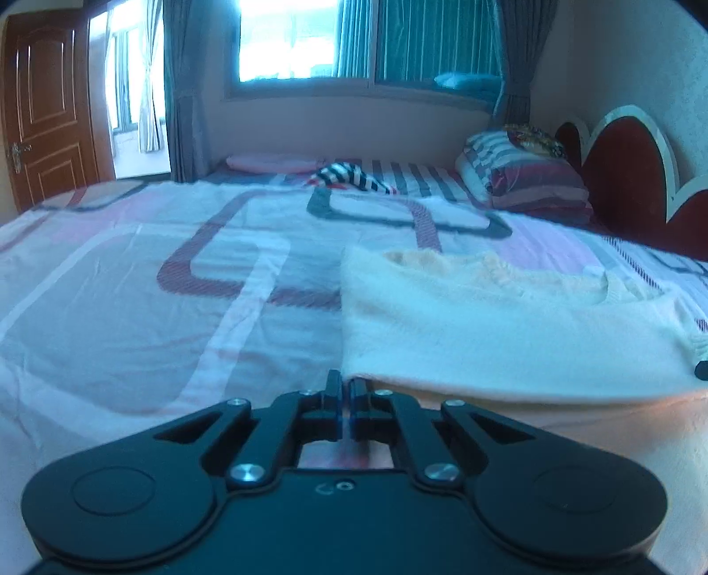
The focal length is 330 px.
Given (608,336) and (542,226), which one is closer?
(608,336)

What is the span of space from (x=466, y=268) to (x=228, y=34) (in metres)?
2.064

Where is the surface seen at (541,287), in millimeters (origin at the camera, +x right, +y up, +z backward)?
(179, 12, -265)

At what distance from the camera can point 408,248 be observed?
1.024 ft

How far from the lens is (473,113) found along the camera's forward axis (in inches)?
61.75

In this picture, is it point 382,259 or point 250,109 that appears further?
point 250,109

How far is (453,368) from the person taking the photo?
0.527ft

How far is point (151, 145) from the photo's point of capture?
9.522 feet

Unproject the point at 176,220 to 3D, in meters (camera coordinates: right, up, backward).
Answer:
(-0.199, 0.093, -0.344)

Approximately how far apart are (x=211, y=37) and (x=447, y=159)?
1.597m

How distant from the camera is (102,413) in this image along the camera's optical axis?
0.455ft

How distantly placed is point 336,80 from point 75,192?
1.592m

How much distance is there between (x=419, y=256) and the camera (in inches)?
11.20

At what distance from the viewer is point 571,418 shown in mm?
146

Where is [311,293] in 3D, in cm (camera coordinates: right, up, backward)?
(-2.6, 0.5, -24.5)

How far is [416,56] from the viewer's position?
155.4 cm

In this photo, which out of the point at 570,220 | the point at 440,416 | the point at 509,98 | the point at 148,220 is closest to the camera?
the point at 440,416

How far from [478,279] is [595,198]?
1548 millimetres

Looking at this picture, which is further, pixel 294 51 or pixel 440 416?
pixel 294 51

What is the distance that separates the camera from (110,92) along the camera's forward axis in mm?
2611

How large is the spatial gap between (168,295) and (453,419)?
0.746 ft

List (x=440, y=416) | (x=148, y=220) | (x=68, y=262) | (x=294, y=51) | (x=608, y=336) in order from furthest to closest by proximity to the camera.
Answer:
(x=294, y=51), (x=148, y=220), (x=68, y=262), (x=608, y=336), (x=440, y=416)

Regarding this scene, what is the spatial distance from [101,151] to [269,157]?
149.2 centimetres
